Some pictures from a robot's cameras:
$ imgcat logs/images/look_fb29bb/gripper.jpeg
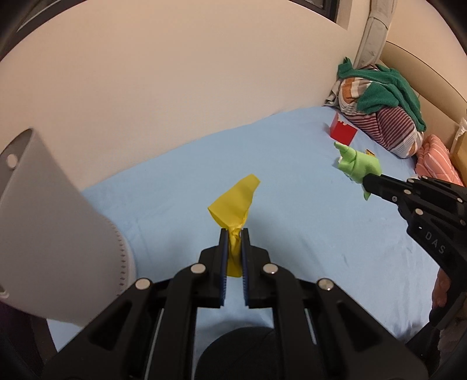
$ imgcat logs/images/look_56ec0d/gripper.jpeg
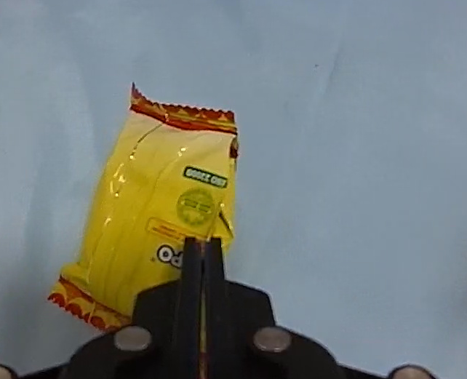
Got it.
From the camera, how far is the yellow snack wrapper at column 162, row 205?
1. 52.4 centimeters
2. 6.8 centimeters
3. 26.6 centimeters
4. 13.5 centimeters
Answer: 4
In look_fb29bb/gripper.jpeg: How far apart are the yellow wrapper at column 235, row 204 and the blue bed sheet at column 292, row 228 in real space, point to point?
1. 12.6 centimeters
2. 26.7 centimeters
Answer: 2
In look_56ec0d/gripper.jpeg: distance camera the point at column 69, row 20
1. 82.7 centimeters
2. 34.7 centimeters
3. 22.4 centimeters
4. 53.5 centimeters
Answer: 3
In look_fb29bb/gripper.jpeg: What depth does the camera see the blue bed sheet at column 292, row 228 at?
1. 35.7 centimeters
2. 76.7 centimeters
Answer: 1
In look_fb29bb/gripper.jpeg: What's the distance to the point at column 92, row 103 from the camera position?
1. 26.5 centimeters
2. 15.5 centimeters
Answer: 1
